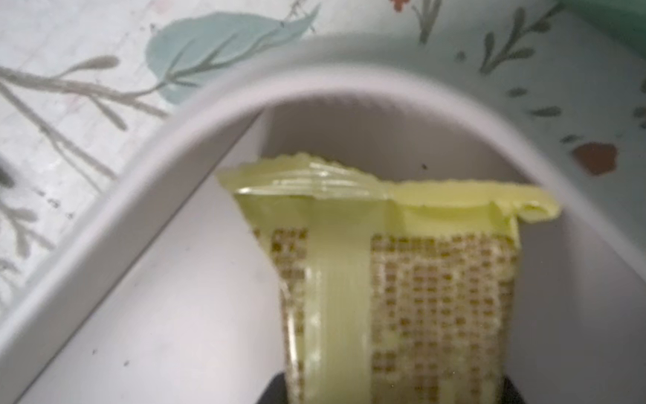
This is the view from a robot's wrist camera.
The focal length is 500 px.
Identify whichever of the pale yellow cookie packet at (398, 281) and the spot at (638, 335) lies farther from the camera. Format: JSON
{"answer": "spot at (638, 335)"}

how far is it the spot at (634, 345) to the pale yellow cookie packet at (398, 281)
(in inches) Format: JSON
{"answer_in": 2.2}

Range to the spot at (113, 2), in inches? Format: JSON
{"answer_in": 3.8}

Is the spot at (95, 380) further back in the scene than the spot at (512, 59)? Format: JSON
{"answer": true}

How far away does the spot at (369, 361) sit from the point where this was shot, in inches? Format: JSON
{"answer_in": 2.9}

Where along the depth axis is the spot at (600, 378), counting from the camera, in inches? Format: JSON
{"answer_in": 3.8}

